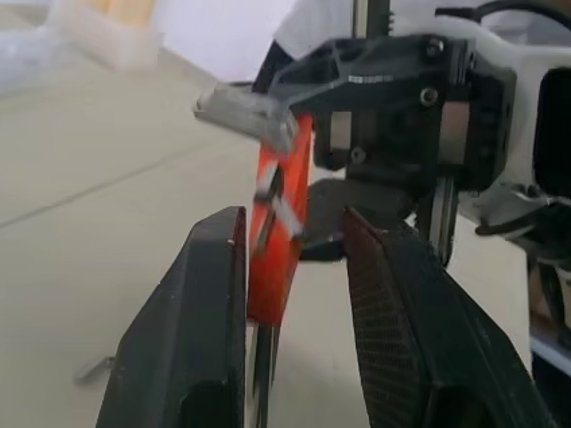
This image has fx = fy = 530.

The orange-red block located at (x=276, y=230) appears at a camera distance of 9.9 cm.
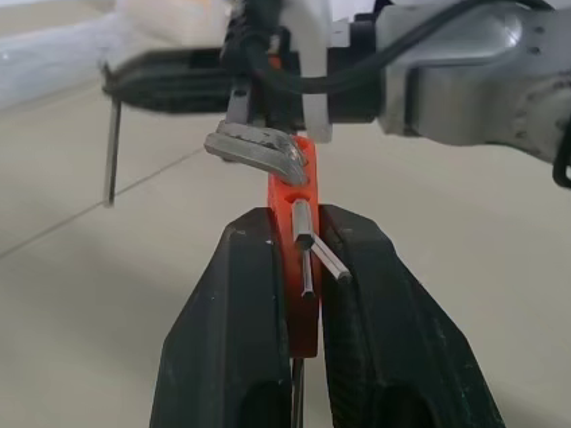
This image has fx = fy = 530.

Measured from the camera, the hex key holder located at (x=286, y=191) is 9.0 cm away.
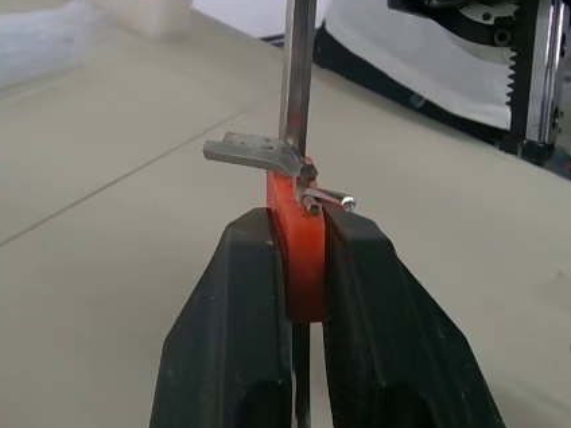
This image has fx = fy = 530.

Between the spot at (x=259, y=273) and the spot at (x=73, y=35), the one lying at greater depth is the spot at (x=73, y=35).
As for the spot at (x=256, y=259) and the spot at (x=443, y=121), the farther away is the spot at (x=443, y=121).
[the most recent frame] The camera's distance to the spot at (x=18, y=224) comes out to 32.7 cm.
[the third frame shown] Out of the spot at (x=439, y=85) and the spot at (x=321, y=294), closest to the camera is the spot at (x=321, y=294).
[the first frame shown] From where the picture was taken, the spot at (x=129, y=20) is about 68.0 cm away.
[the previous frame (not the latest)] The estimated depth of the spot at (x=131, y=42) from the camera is 63.2 cm.
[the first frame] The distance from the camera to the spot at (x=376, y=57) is 15.0 cm.
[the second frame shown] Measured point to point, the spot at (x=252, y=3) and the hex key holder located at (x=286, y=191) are 12.0 cm apart.
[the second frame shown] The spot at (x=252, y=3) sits 18.6 cm from the camera.
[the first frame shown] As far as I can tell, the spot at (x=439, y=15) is 19.3 cm from the camera.
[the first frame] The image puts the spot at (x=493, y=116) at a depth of 16.0 cm.
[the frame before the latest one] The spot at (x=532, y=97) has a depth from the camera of 21.2 cm.
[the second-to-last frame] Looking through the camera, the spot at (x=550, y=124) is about 21.5 cm away.
